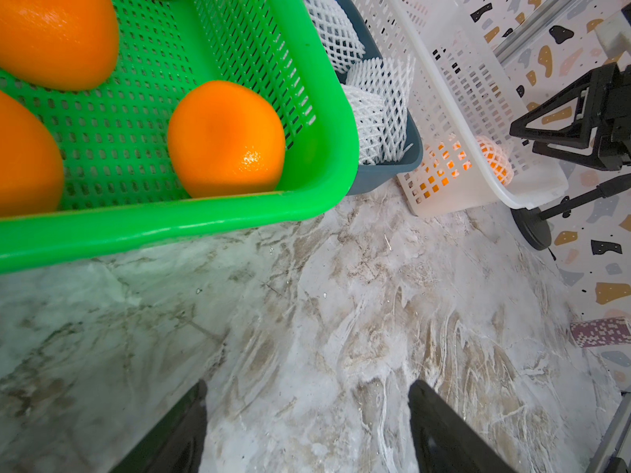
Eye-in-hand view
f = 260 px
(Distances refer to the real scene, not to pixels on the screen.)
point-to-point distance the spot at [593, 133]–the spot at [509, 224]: 181 mm
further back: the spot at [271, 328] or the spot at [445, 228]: The spot at [445, 228]
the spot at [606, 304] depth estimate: 538 mm
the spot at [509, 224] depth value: 499 mm
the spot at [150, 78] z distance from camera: 207 mm
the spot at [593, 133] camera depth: 348 mm
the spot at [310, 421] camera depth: 179 mm
